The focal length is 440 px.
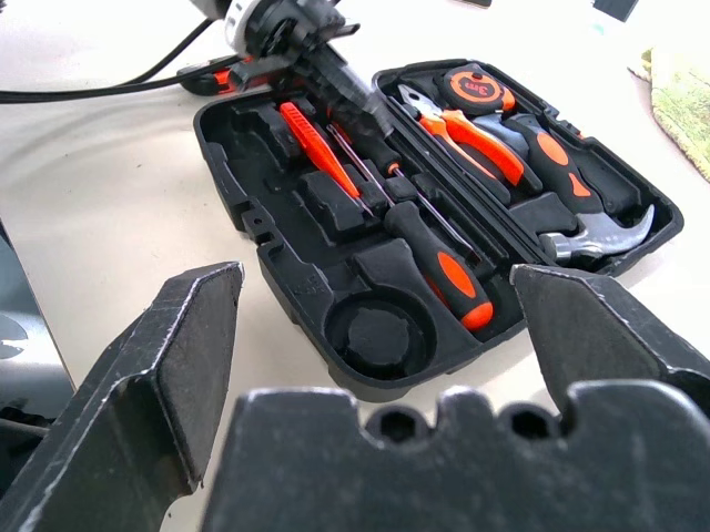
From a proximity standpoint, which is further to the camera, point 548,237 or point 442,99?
point 442,99

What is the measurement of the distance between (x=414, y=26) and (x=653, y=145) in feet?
0.86

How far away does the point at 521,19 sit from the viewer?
1.731 ft

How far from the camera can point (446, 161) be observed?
306 millimetres

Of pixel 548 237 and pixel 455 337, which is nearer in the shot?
pixel 455 337

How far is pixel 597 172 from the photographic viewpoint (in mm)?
332

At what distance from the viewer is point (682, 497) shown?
41 millimetres

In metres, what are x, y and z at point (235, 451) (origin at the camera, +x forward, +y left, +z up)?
(0.046, 0.012, -0.020)

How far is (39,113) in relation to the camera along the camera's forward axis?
0.32 meters

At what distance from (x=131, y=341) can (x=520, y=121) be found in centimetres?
36.3

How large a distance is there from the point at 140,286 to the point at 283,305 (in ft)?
0.26

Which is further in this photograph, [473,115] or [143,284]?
[473,115]

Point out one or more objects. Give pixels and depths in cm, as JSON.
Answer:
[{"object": "slim orange tester", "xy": [313, 143], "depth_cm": 30.3}, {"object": "black-orange screwdriver", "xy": [437, 259], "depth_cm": 25.2}]

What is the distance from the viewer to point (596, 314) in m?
0.07

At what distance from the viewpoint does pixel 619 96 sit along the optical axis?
44.8 cm

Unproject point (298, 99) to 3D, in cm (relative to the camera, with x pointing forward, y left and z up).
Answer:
(33.3, 3.9, 12.7)

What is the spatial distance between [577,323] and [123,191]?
0.28m

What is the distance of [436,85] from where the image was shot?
38.1 cm
